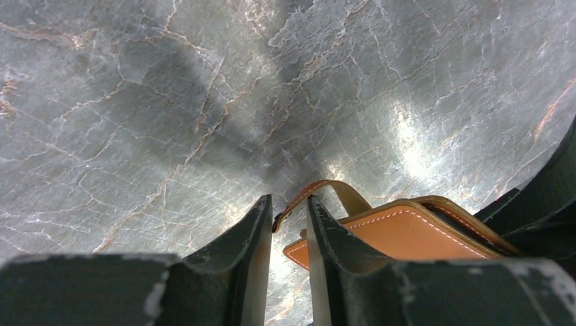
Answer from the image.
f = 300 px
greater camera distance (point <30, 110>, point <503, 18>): point <503, 18>
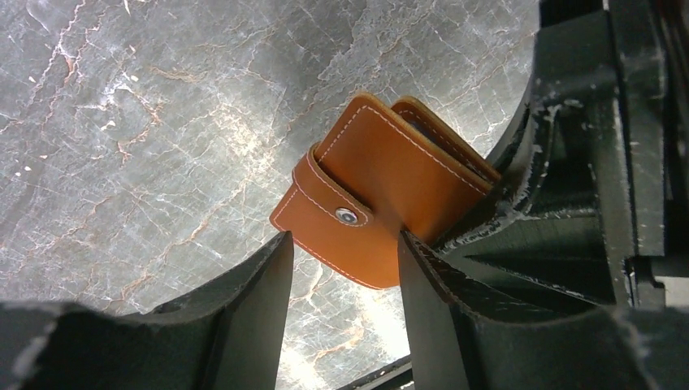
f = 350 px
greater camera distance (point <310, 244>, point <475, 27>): point <475, 27>
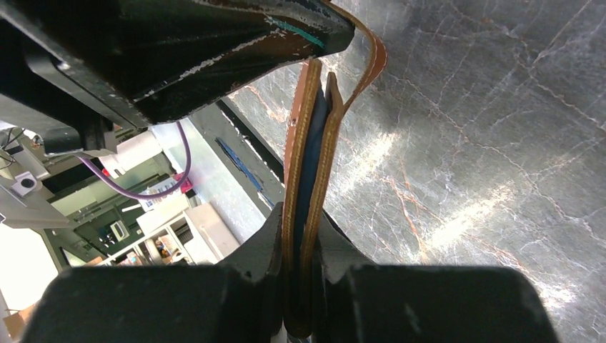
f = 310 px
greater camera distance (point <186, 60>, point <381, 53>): point <381, 53>
